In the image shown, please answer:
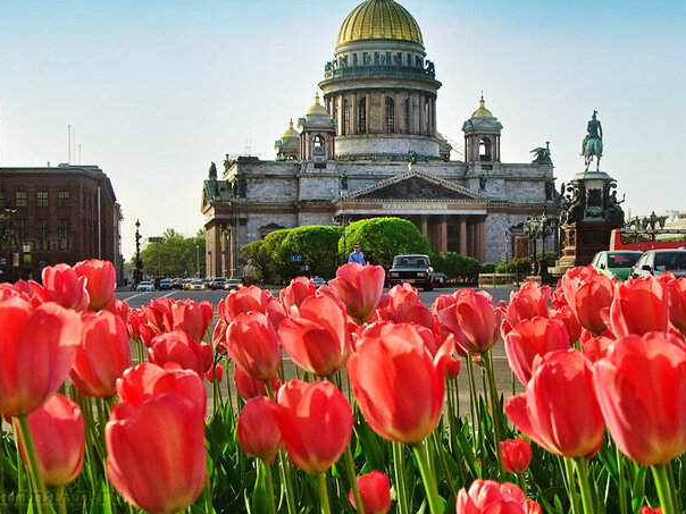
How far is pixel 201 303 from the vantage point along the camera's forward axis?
3.33m

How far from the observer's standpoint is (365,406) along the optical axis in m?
1.36

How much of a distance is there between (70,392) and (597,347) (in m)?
1.90

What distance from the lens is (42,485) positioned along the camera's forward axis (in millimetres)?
1489

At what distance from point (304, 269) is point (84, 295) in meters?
66.7

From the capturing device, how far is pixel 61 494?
1.62 meters

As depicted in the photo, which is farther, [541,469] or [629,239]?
[629,239]

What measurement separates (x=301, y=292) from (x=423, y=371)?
1.70 metres

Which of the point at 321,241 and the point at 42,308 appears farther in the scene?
the point at 321,241

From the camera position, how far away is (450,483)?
2380mm

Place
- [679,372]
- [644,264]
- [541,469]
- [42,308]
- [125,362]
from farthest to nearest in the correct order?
[644,264], [541,469], [125,362], [42,308], [679,372]

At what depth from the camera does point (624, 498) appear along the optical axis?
6.92ft

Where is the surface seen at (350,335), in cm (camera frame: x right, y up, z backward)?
(2, -17, -241)

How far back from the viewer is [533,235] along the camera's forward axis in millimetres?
52661

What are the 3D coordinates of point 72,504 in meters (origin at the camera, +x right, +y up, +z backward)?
(-0.63, -0.58, -2.62)

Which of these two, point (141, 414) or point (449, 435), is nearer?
point (141, 414)

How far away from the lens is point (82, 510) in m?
2.57

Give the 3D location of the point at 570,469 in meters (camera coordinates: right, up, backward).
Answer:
(0.36, -0.34, -1.77)

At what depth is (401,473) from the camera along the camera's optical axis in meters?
1.61

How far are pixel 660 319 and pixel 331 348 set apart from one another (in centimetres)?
68

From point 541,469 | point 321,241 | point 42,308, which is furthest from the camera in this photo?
point 321,241

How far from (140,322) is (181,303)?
1.57 ft

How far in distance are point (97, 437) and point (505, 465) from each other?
994mm
